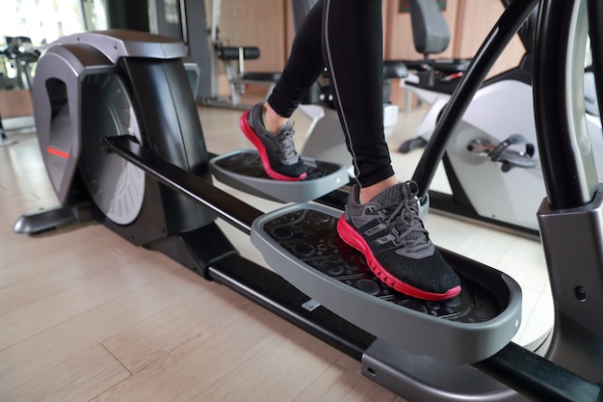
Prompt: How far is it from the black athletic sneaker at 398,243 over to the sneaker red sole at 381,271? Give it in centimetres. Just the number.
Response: 4.6

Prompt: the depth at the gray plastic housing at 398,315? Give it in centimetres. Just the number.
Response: 64.0

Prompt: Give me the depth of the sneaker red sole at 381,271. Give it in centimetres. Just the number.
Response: 71.4

